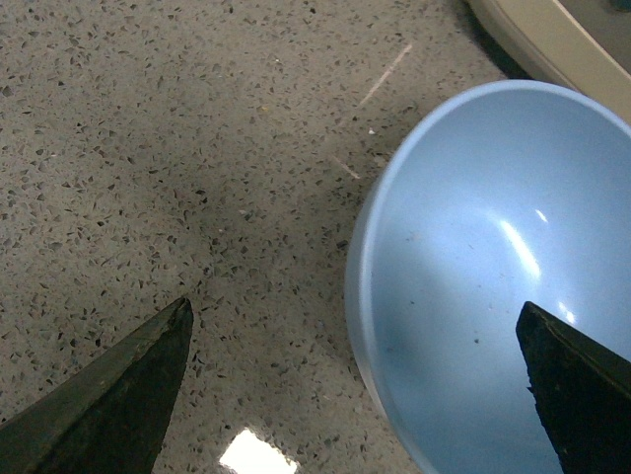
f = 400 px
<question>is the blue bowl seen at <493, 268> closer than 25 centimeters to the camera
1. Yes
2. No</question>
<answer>1</answer>
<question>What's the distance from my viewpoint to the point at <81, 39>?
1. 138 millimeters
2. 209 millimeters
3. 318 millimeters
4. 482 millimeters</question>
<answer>1</answer>
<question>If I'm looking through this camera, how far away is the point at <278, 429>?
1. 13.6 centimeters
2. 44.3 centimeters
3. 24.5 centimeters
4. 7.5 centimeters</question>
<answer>1</answer>
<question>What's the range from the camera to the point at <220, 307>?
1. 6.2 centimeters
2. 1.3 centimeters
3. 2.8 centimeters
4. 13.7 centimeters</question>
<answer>4</answer>
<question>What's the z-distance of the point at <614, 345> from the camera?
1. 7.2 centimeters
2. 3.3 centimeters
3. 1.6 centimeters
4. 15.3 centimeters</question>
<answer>4</answer>
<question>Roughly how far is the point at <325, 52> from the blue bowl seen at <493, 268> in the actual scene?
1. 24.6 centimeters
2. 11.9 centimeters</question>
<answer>2</answer>
